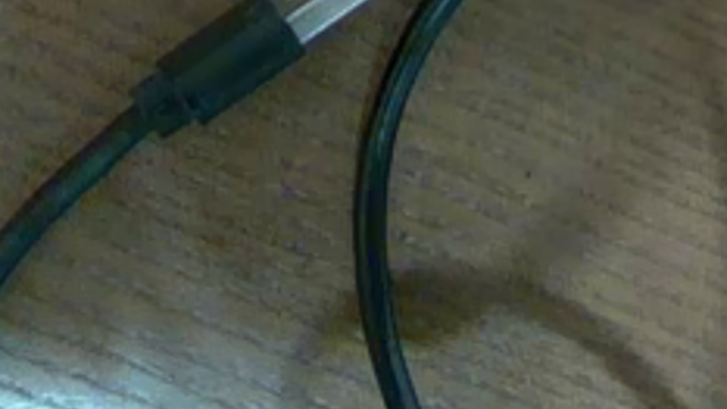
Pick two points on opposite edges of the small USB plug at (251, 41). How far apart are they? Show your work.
True span ≈ 1.1 cm
Endpoints: (229, 9), (274, 73)
Span in pixels = √((274 − 229)² + (73 − 9)²) = 78 px
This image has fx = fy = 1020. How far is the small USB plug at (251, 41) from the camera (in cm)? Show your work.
Depth = focal length × true span ÷ span in pixels = 1020 × 1.1 ÷ 78 = 14.4 cm
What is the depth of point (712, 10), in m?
0.159
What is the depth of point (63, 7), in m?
0.142
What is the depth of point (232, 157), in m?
0.147
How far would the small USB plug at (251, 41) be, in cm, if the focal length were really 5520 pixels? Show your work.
Depth = focal length × true span ÷ span in pixels = 5520 × 1.1 ÷ 78 = 77.8 cm
